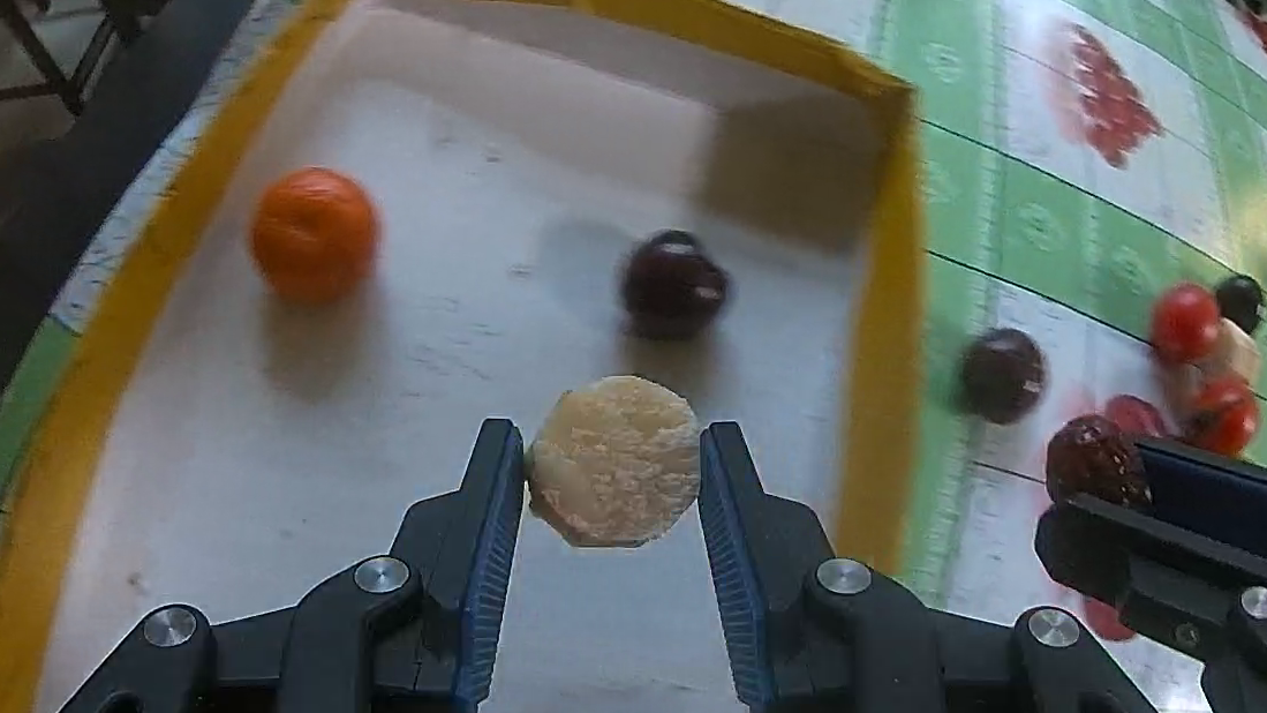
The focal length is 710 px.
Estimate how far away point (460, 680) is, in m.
0.069
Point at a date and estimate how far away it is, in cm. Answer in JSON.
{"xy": [1093, 460], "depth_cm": 10.6}
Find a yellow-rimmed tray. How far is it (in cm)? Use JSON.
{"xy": [892, 261], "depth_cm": 18.2}
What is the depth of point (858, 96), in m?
0.205
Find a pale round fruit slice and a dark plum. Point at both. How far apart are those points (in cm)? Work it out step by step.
Pale round fruit slice: pixel (612, 477), depth ~ 11.6 cm
Dark plum: pixel (675, 283), depth ~ 18.3 cm
Difference across the image ~ 3.6 cm
Depth difference = 18.3 - 11.6 = 6.7 cm
Straight-line distance = sqrt(difference across the image**2 + depth difference**2) = sqrt(3.6**2 + 6.7**2) = 7.6 cm
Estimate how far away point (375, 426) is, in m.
0.179
